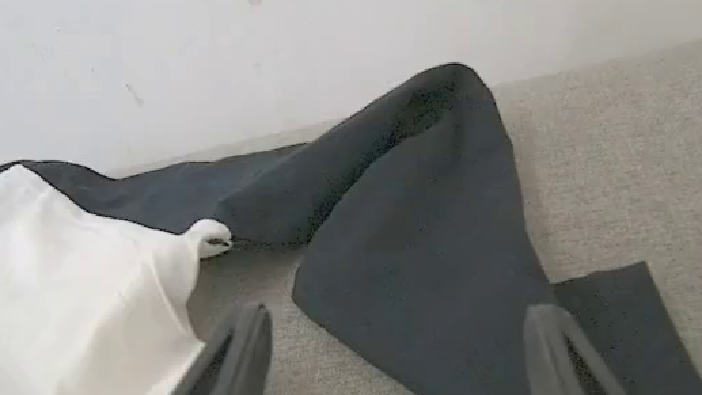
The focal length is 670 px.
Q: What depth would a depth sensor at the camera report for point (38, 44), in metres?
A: 0.532 meters.
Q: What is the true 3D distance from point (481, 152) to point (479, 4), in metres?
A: 0.234 meters.
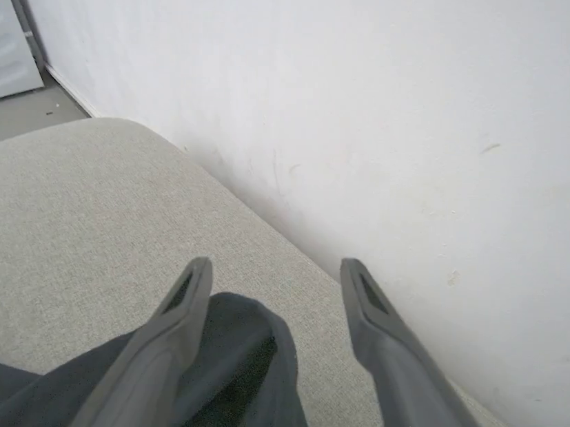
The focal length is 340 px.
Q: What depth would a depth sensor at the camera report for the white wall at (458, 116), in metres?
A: 0.242 meters.
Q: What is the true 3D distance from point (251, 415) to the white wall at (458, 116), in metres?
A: 0.240 meters.
